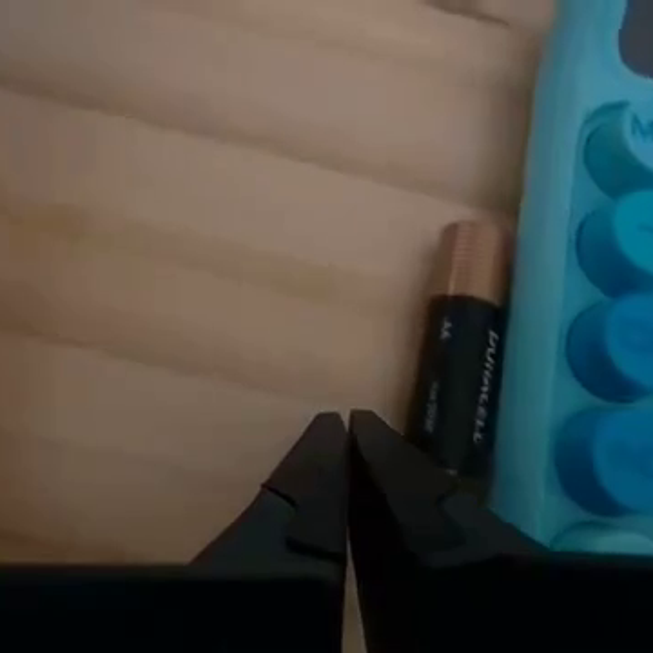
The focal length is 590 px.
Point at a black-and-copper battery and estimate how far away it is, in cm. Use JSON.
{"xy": [461, 354], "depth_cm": 10.9}
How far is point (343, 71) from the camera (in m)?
0.131
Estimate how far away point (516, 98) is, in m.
0.133
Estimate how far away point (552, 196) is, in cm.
11.0
